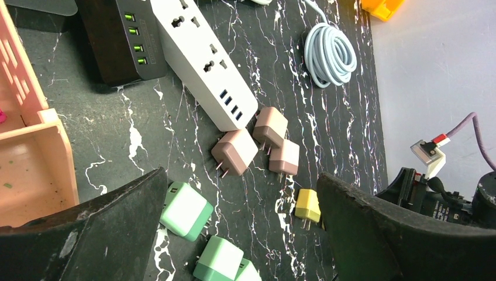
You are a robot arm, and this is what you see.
If every pixel's y were replaced by height minus y, which side would the orange bin at x=38, y=189 land on, left or right?
Left
Counting pixel rows from the top of the image, which of the pink charger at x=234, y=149 or the square yellow plug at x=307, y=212 has the higher row index?
The square yellow plug
